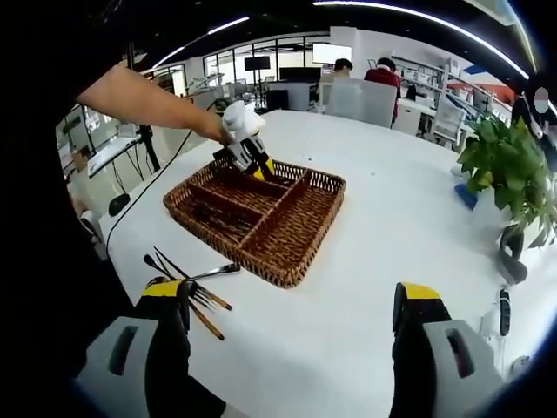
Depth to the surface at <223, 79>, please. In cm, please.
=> 485.8 centimetres
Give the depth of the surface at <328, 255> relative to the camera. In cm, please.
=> 31.0 centimetres
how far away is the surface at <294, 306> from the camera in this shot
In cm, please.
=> 23.6 centimetres
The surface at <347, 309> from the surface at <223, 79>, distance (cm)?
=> 668.6 centimetres
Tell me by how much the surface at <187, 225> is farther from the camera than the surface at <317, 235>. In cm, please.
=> 5.9 centimetres
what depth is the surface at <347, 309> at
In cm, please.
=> 22.8 centimetres
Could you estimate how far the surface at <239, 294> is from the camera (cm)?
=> 24.9 centimetres
